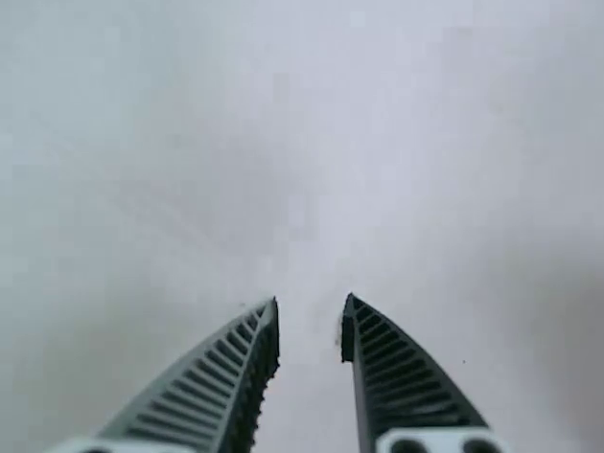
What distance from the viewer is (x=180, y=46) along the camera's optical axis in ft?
0.705

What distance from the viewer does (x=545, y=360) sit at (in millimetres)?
178

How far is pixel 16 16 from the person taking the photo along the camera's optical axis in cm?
22.6

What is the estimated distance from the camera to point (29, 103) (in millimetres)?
213

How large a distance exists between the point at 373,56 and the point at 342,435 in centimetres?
16.9

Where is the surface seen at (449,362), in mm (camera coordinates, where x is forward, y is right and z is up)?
(182, 62, -58)

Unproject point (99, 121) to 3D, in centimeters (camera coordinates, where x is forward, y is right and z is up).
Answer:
(21.0, -9.7, 5.0)

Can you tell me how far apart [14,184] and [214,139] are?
96 mm

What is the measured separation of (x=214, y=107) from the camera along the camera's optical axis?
0.682 feet

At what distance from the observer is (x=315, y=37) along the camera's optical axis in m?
0.210

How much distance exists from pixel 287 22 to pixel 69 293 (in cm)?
16.5

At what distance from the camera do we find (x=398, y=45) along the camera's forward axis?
0.205m

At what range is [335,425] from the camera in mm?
178

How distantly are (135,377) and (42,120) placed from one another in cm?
13.0

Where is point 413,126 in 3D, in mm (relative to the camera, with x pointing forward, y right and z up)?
(199, 51, 46)

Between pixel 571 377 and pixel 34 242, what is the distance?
0.244 metres

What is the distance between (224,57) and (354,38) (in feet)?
0.205

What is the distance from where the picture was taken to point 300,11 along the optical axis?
0.703 ft
